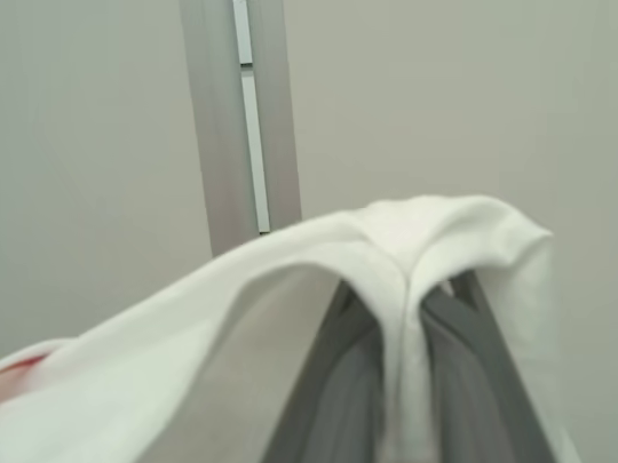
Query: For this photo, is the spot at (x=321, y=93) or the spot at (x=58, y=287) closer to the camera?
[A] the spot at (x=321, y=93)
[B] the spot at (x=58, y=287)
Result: [A]
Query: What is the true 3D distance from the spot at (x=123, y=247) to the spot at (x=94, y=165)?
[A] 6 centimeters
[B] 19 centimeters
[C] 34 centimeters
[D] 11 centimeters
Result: [A]
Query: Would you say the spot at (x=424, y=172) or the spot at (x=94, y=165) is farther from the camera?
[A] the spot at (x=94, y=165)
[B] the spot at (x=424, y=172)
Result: [A]
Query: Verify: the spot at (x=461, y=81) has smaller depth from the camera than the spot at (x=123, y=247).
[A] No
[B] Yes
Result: [B]
